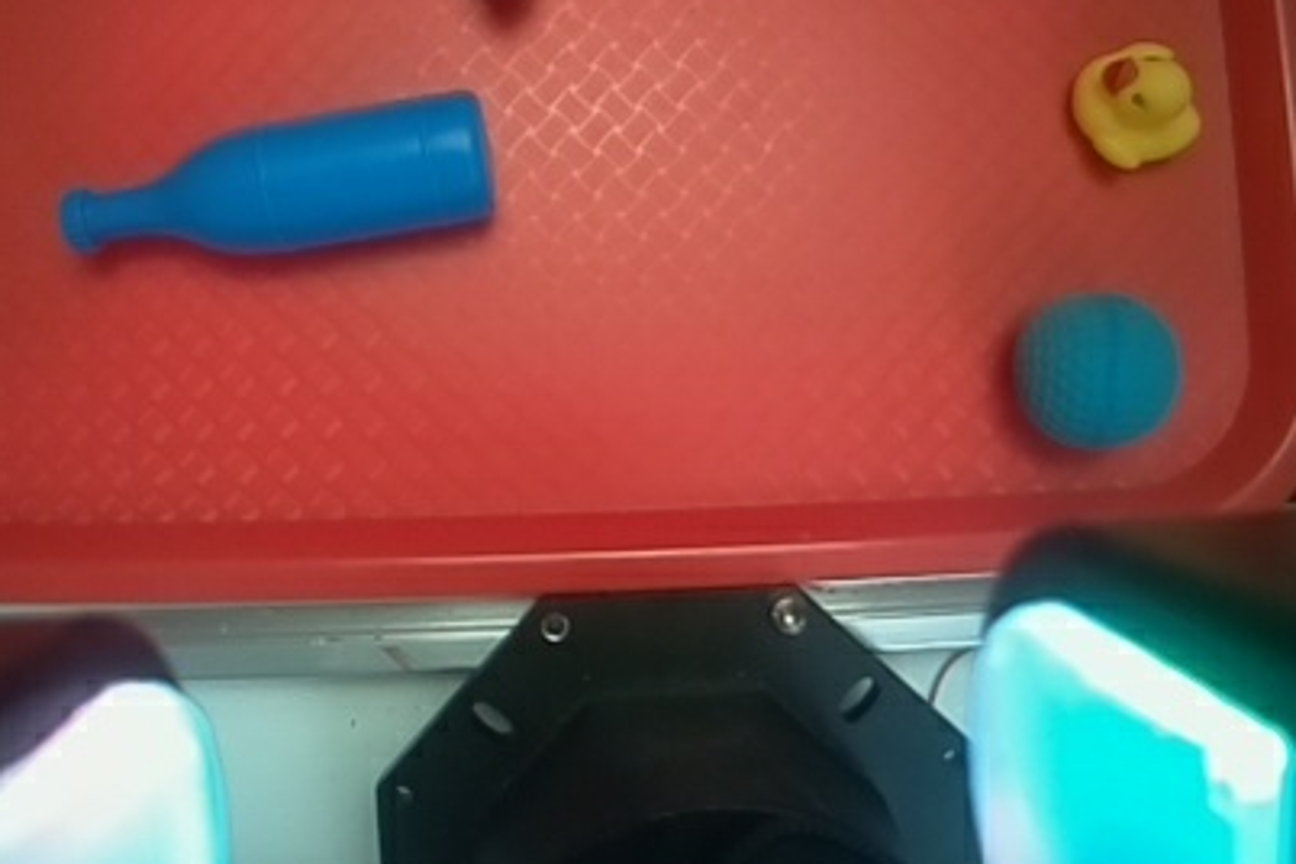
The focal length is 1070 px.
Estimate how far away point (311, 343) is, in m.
0.28
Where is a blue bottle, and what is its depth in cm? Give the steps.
Location: (343, 178)
Edges: (63, 221), (487, 154)
Size in the image = √((487 - 63)² + (221 - 154)²) = 429 px
Physical size ≈ 10.9 cm
Distance from the camera = focal length × physical size / size in the image = 1070 × 10.9 / 429 = 27.2 cm
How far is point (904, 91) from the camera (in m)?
0.29
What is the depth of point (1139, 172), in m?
0.29
